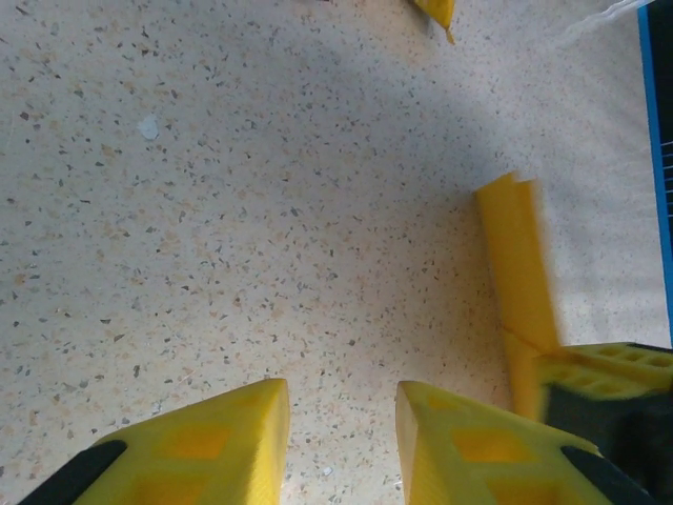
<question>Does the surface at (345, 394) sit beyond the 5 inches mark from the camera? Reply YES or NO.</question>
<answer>YES</answer>
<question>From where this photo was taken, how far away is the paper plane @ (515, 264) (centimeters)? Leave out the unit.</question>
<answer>27.5</answer>
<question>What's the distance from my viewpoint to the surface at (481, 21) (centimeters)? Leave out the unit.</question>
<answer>32.5</answer>
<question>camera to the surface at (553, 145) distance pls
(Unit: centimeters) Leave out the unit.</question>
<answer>38.2</answer>
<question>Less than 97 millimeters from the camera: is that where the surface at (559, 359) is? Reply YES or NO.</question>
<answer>NO</answer>
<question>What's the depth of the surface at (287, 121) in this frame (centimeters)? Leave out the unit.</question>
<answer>20.4</answer>
